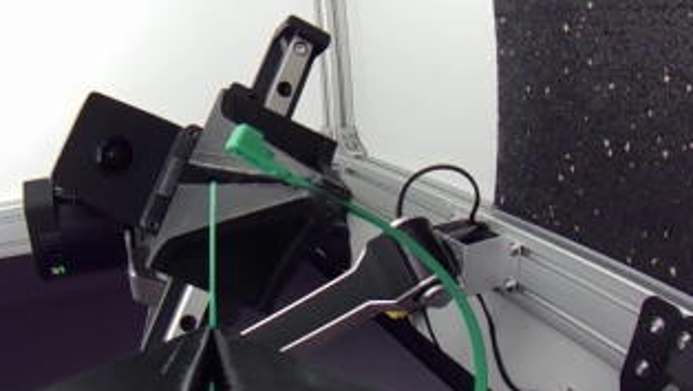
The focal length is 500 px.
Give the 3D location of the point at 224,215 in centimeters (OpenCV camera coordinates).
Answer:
(-3.3, 0.5, 13.5)

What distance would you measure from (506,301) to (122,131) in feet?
1.615

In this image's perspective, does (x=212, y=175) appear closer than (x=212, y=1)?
Yes

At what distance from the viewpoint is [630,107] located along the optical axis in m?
0.368

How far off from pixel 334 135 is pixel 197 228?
692 millimetres

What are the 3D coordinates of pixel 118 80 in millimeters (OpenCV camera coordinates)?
(-332, -175, 676)

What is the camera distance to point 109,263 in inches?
9.94

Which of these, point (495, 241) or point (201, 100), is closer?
point (495, 241)

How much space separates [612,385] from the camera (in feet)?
1.386

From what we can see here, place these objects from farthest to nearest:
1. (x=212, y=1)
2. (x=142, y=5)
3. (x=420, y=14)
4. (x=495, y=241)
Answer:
(x=212, y=1)
(x=142, y=5)
(x=420, y=14)
(x=495, y=241)

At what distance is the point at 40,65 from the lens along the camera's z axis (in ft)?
2.016

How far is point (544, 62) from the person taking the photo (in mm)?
445

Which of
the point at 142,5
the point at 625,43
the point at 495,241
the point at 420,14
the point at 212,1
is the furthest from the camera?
the point at 212,1

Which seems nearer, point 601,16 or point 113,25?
point 601,16

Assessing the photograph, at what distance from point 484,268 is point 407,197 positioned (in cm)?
19.3

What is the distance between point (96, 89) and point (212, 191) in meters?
0.630

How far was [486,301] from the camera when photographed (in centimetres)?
60.0

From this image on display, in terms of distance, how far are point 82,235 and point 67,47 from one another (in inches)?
20.72

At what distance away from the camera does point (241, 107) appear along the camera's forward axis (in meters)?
0.179

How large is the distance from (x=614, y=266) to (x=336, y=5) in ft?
1.898

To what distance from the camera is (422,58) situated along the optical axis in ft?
2.073

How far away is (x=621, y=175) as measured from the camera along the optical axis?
390mm

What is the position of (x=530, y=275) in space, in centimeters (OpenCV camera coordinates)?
(18.8, 7.6, 47.7)
